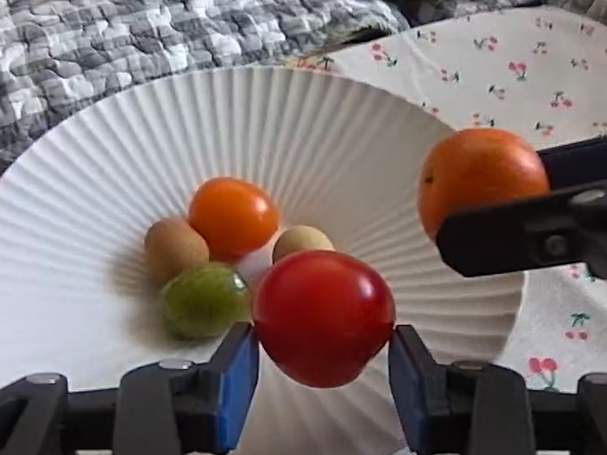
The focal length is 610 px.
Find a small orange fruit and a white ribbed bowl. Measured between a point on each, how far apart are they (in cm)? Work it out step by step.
Small orange fruit: at (233, 216), depth: about 24.1 cm
White ribbed bowl: at (72, 202), depth: about 24.5 cm
Difference in the image plane: about 7.2 cm
Depth difference = 24.5 - 24.1 = 0.4 cm
Distance = sqrt(difference in the image plane^2 + depth difference^2) = sqrt(7.2^2 + 0.4^2) = 7.2 cm
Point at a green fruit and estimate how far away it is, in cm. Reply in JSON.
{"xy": [202, 300], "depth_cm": 21.2}
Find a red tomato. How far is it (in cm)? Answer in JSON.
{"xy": [323, 318], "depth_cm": 13.9}
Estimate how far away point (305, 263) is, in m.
0.147
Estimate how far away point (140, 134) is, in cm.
27.7
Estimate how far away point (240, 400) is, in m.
0.117
